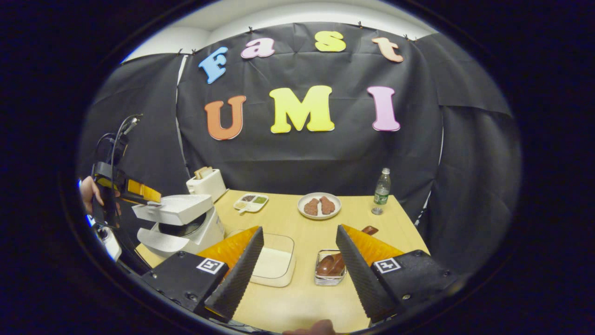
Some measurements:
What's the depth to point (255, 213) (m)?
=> 0.650
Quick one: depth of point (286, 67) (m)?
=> 0.699
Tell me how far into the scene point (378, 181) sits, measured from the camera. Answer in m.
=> 0.551
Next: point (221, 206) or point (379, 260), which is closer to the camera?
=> point (379, 260)
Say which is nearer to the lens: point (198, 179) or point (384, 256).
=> point (384, 256)
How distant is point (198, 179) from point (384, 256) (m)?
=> 0.840
